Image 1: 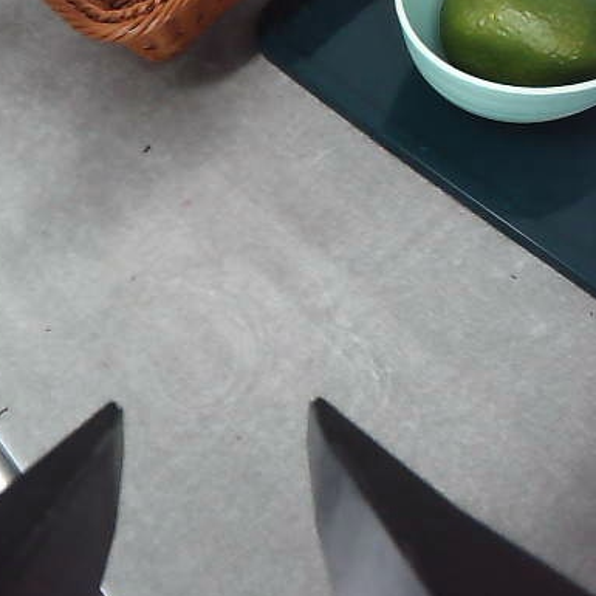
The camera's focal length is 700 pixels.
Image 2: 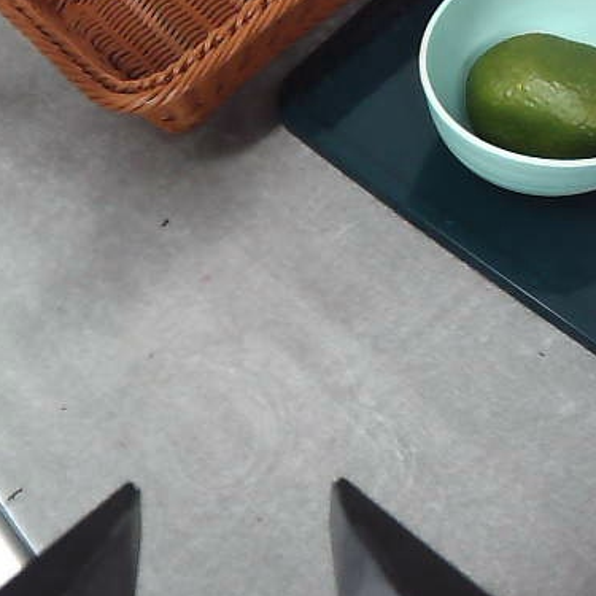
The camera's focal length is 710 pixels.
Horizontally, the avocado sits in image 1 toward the right.
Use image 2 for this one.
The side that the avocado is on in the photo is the right.
